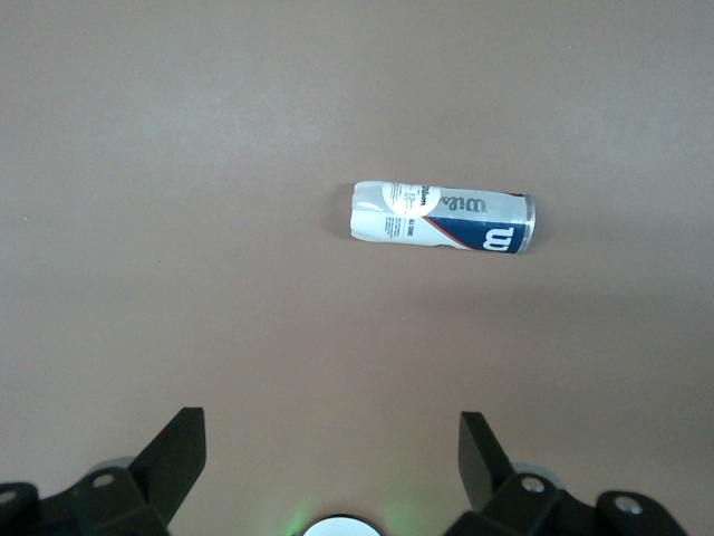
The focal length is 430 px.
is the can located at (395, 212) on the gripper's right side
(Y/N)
Y
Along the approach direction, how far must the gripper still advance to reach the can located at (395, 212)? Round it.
The can located at (395, 212) is 36 centimetres ahead.
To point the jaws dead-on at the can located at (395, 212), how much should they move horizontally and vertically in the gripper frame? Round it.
It's 5 centimetres to the right and 10 centimetres up in the gripper's frame.
